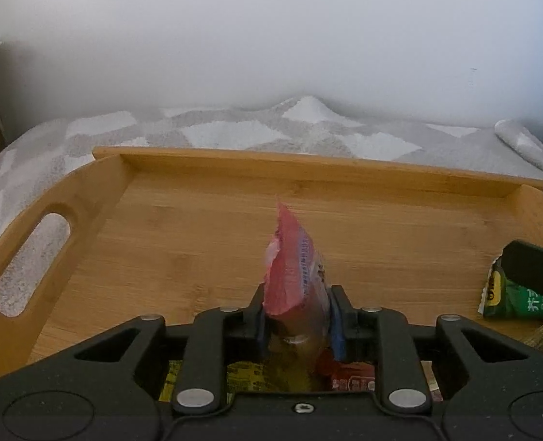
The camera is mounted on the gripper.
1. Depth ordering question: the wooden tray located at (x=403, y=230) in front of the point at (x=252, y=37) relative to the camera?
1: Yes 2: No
1
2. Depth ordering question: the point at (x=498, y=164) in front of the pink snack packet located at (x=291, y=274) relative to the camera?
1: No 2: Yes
1
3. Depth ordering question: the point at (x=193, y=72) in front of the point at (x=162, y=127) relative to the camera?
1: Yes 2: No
2
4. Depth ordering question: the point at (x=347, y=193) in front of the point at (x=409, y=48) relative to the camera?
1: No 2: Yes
2
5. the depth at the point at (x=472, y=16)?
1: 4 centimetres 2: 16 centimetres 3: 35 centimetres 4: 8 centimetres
3
